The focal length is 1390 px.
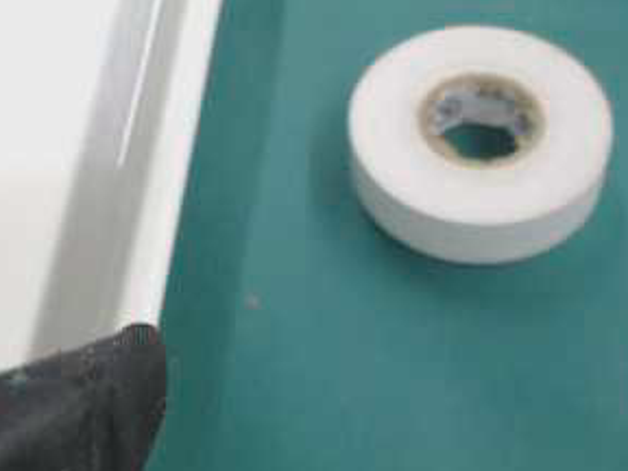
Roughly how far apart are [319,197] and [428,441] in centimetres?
8.6

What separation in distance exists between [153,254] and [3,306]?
6.2cm

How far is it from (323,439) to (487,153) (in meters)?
0.11

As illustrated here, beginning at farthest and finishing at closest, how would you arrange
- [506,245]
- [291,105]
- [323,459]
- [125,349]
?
[291,105]
[506,245]
[323,459]
[125,349]

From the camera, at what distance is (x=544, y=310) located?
381 mm

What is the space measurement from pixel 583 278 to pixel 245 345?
97 mm

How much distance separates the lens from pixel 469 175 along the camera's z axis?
0.39 m

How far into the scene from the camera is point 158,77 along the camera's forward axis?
0.41 metres

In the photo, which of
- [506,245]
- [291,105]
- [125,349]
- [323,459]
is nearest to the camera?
[125,349]

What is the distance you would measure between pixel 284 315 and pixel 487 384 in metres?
0.06

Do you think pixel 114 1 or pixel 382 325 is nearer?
pixel 382 325

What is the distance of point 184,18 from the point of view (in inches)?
15.57

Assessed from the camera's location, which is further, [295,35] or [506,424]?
[295,35]

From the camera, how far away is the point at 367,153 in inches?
15.52

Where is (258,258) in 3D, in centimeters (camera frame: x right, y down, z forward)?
(-1.6, 0.6, 39.4)

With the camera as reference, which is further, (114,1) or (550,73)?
(114,1)

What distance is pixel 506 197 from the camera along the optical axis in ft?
1.26

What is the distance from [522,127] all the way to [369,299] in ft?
0.23

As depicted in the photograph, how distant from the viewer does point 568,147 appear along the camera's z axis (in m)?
0.39

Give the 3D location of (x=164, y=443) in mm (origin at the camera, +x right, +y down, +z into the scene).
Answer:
(-39, 54, 359)

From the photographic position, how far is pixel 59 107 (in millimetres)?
429

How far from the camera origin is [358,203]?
1.329 ft

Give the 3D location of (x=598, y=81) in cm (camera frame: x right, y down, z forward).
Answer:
(8.9, -4.8, 43.3)
